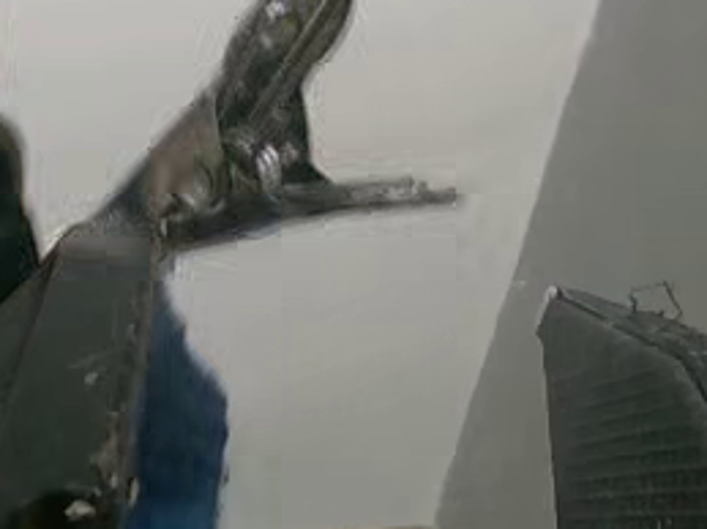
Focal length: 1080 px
Q1. How much distance separates the camera from the surface at [118, 391]? Give it in metres.
A1. Around 0.072m

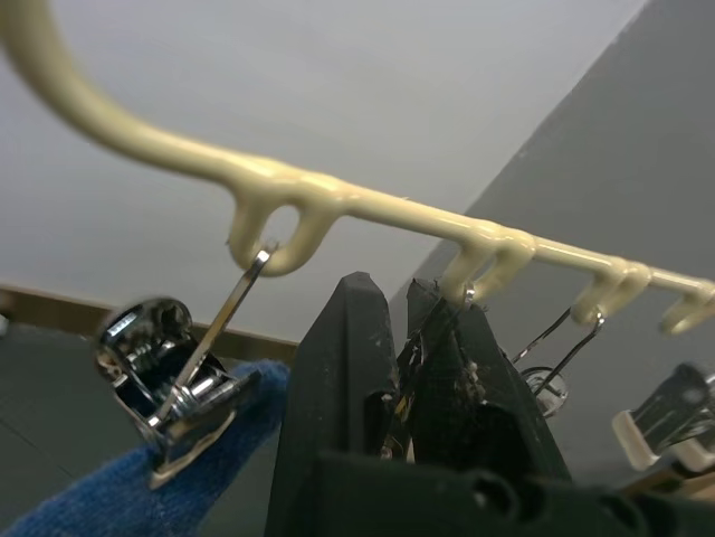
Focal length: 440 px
Q2. How much distance separates the camera from the surface at [181, 498]? Give it in metres.
A2. Around 0.104m

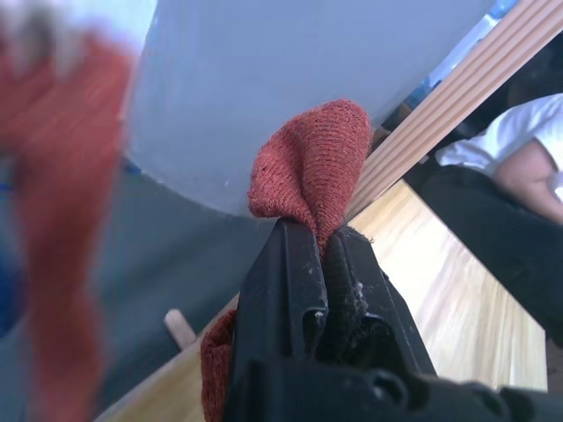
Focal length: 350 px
Q3. How much distance separates the camera from the surface at [420, 132]? Give it in metres.
A3. Around 0.397m

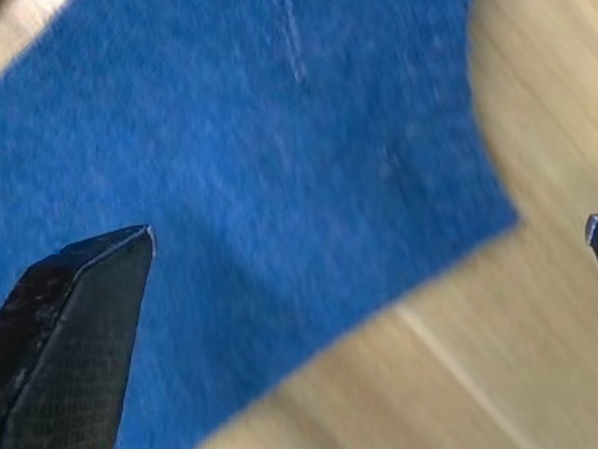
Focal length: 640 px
Q4. How much distance separates the camera from the surface at [62, 427]? Give it in metres.
A4. Around 0.070m

